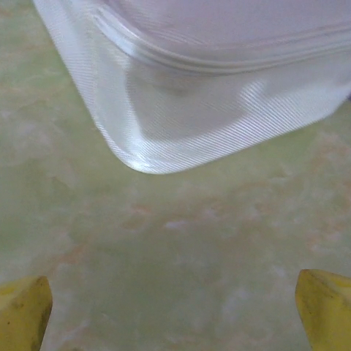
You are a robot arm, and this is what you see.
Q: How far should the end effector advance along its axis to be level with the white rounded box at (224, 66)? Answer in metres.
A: 0.063 metres
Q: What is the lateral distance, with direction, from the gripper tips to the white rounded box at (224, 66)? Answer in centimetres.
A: Right: 2.3 centimetres
